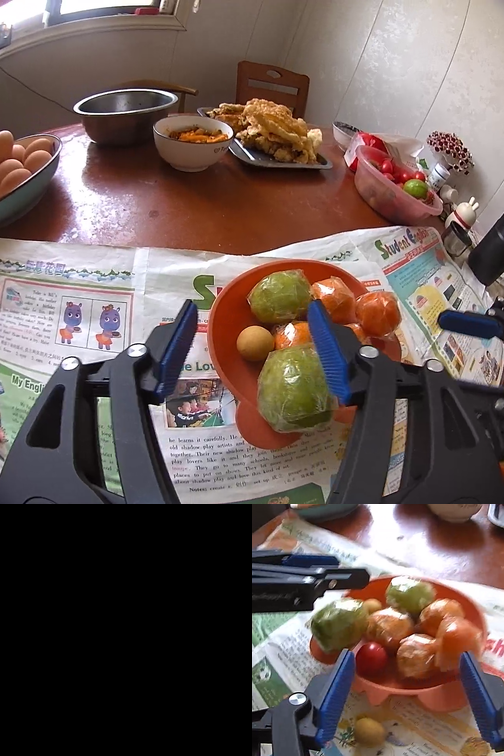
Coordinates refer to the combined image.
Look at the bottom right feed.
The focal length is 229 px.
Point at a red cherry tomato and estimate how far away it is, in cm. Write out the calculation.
Location: (372, 658)
Endpoints: (370, 642), (373, 674)
Size in the image = √((373 - 370)² + (674 - 642)²) = 32 px
Actual size ≈ 2.9 cm
Distance = focal length · actual size / size in the image = 229 · 2.9 / 32 = 20.8 cm
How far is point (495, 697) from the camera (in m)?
0.082
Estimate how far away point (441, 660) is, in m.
0.164
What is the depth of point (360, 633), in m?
0.192
